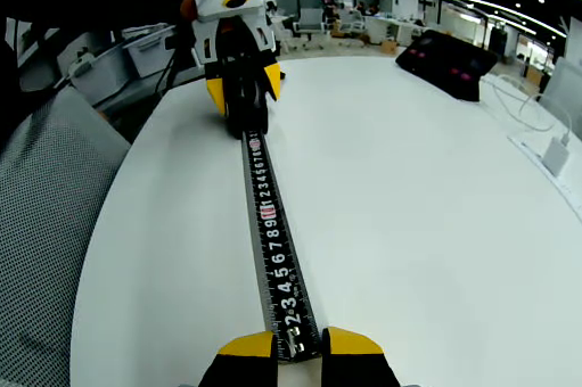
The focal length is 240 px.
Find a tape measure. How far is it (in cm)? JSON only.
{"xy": [287, 307], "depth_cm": 12.4}
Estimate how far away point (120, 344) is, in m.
0.114
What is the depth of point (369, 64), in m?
0.472
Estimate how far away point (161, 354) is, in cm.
11.4
